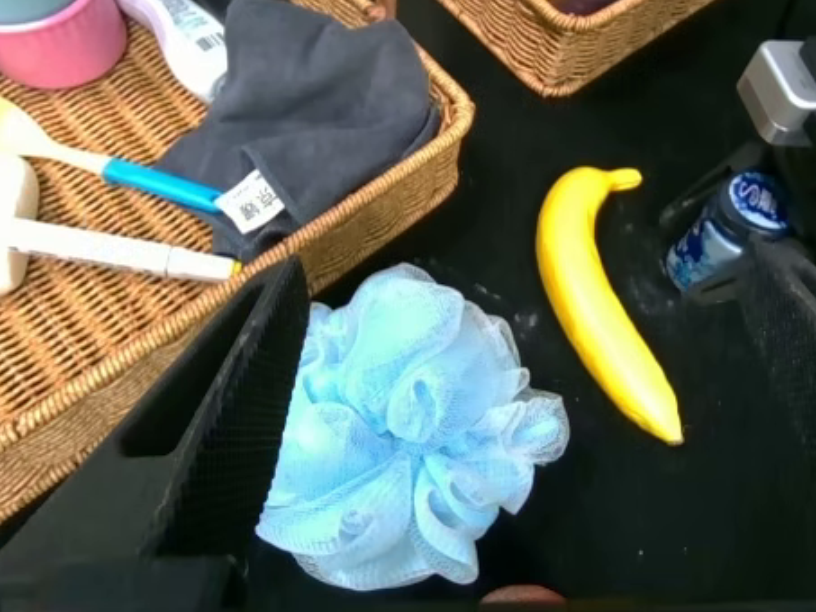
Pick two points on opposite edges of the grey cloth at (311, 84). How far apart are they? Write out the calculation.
True size ≈ 16.1 cm
Edge pixels: (177, 174), (400, 25)
Size in pixels = √((400 - 177)² + (174 - 25)²) = 268 px
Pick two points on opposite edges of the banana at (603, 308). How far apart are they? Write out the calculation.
True size ≈ 15.5 cm
Edge pixels: (580, 168), (620, 409)
Size in pixels = √((620 - 580)² + (409 - 168)²) = 244 px
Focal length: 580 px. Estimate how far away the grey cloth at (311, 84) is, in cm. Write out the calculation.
Distance = focal length × true size / size in pixels = 580 × 16.1 / 268 = 34.8 cm
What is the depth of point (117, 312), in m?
0.319
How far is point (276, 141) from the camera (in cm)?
32.0
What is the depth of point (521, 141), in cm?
41.6
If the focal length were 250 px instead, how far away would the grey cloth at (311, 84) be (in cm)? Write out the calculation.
Distance = focal length × true size / size in pixels = 250 × 16.1 / 268 = 15.0 cm
